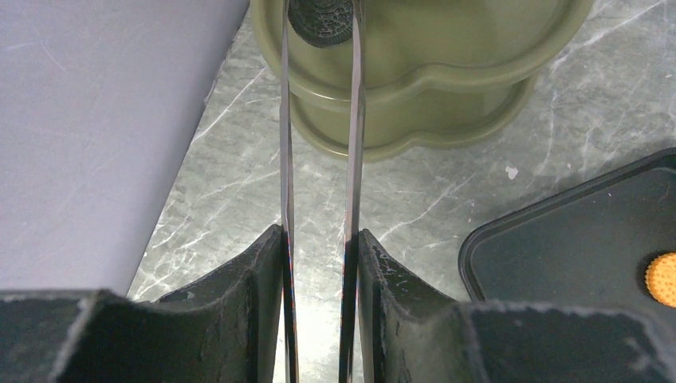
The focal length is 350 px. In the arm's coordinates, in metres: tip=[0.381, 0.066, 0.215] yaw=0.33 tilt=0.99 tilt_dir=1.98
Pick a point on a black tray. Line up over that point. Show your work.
Black tray: at (569, 250)
Where the gripper would land: (354, 230)
Offset right in the picture ~ 0.205 m
Offset up in the picture ~ -0.018 m
Picture right, in the arm's axes = (cos(yaw), sin(yaw)) = (cos(0.33), sin(0.33)) = (0.946, 0.324)
Picture up, in the arm's axes = (-sin(yaw), cos(yaw)) = (-0.324, 0.946)
Move = offset right * picture right + offset up * picture up = 0.205 * (0.946, 0.324) + (-0.018) * (-0.324, 0.946) = (0.200, 0.049) m
Target = tip + move = (0.381, 0.066) + (0.200, 0.049) = (0.581, 0.115) m
Length of the move = sqrt(0.200**2 + 0.049**2) = 0.206 m
Lined up before the move (within 0.02 m)? 0.206 >= 0.02, so no
